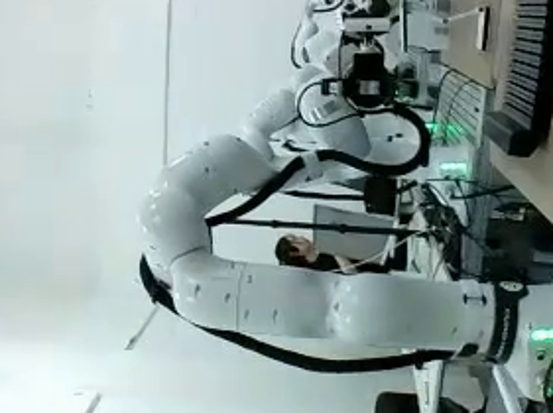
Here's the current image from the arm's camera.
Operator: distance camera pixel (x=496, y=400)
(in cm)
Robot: 127.4
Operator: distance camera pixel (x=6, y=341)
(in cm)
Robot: 512.6
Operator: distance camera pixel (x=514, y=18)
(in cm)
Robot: 96.1
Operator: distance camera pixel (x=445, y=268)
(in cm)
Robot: 227.6
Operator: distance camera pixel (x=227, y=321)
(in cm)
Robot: 106.2
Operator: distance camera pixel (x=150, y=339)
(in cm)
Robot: 539.6
